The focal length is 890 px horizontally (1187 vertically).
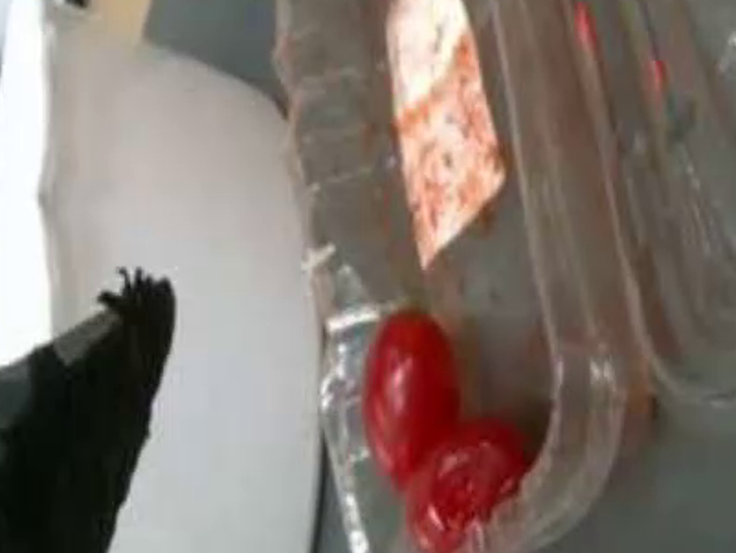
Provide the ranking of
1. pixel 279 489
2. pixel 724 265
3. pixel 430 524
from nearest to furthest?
pixel 724 265
pixel 430 524
pixel 279 489

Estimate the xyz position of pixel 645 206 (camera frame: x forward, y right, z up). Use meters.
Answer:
(0.175, 0.056, 0.011)

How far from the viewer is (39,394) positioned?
100 mm

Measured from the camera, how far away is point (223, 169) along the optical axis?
30.5 centimetres

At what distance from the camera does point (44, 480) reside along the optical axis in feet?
0.321

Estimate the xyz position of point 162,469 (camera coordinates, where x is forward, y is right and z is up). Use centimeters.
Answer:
(26.9, -5.9, -4.2)

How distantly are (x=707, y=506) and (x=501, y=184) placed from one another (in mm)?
83

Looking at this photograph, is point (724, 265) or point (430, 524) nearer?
point (724, 265)

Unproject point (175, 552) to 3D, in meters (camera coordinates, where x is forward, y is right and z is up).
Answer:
(0.273, -0.056, -0.061)

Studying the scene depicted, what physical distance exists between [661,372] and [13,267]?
35.0cm

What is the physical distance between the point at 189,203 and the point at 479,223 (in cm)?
10.4

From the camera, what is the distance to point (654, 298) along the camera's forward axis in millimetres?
171

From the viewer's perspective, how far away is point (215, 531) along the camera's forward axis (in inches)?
11.02

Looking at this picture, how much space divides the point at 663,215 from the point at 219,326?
15.5cm

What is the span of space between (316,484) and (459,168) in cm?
10.7

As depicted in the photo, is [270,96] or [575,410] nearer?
[575,410]

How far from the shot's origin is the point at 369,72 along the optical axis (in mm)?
276

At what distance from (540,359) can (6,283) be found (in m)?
0.313

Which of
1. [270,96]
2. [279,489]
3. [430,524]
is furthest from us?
[270,96]

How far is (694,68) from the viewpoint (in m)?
0.165

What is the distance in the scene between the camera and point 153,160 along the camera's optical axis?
290 millimetres

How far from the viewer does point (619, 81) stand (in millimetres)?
183
